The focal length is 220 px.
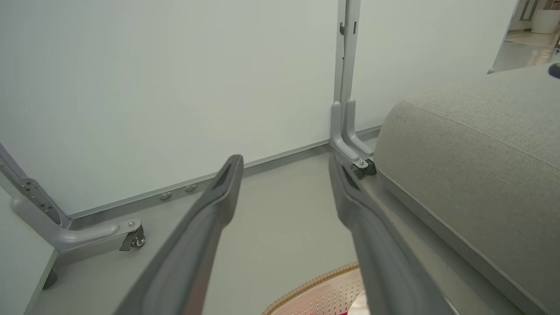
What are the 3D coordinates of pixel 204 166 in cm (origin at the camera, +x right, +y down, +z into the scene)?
(-25.1, 5.1, 71.2)

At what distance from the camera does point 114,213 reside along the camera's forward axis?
0.704 metres

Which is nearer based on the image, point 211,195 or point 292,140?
point 211,195

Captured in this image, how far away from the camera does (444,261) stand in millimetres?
508

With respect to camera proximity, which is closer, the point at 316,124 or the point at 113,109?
the point at 113,109

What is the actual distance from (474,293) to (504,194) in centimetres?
26.2

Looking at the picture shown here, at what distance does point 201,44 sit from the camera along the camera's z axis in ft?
1.775

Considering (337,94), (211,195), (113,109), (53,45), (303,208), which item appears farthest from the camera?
(337,94)

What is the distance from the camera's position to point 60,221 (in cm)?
58.4

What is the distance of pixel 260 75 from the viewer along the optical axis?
637 millimetres

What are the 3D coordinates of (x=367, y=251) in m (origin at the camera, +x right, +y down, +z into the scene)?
(0.027, 0.031, 0.066)

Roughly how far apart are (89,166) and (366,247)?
747mm

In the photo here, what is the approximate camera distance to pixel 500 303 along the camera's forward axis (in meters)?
0.420

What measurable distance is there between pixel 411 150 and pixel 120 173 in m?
0.790

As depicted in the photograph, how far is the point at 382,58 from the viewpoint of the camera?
773 millimetres

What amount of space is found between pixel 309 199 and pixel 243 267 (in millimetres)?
290

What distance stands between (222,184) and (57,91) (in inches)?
25.06

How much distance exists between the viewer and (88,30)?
0.440 m

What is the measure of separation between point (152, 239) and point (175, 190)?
0.652ft

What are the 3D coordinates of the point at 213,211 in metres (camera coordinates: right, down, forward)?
(-0.023, 0.021, 0.075)

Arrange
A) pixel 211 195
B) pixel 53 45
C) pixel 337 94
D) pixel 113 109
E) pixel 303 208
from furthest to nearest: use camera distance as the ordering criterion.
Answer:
1. pixel 337 94
2. pixel 303 208
3. pixel 113 109
4. pixel 53 45
5. pixel 211 195

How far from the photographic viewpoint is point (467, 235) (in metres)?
0.426

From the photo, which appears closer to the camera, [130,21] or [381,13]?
[130,21]
